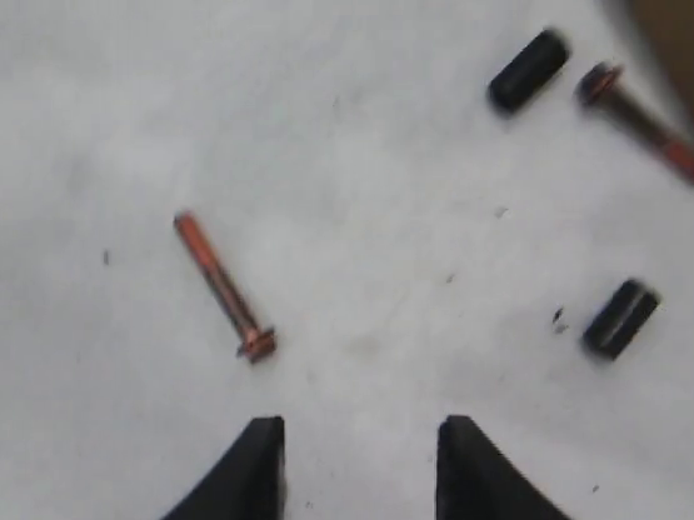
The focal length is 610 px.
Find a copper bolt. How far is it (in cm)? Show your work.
Pixel: (259, 344)
Opposite edges: (193, 215), (263, 358)
Apparent span = √((263 - 193)² + (358 - 215)²) = 159 px
Physical span ≈ 7.5 cm
Distance = focal length × physical span / apparent span = 610 × 7.5 / 159 = 28.8 cm
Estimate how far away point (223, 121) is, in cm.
28.4
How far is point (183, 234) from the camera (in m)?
0.28
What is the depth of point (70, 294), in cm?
29.0
